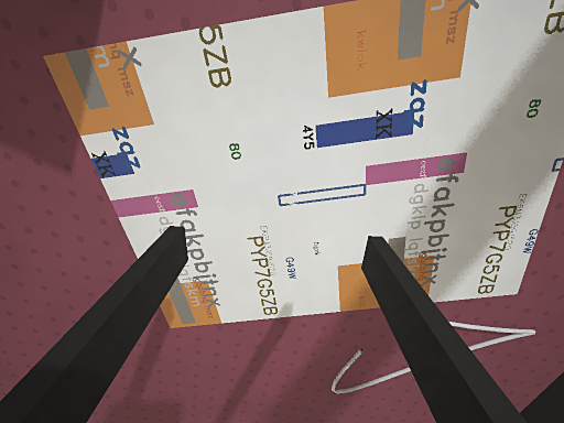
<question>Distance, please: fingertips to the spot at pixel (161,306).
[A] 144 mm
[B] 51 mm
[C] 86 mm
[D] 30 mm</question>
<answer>A</answer>
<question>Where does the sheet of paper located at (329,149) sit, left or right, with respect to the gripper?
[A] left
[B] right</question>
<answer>B</answer>
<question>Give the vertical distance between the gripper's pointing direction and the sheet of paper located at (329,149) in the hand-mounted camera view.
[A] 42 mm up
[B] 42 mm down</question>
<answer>A</answer>
